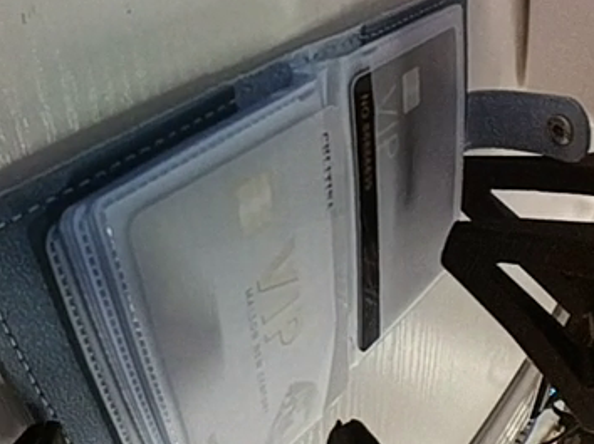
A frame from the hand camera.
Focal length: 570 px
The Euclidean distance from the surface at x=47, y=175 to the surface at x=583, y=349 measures 15.8 cm.
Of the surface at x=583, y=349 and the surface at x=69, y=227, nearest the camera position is the surface at x=69, y=227.
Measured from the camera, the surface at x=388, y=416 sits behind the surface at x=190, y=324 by 13.2 cm.
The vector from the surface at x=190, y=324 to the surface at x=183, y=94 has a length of 4.2 cm.
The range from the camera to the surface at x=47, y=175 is 8.2 cm.
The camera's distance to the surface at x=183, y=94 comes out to 10.1 cm.
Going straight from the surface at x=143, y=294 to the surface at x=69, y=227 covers 1.8 cm.
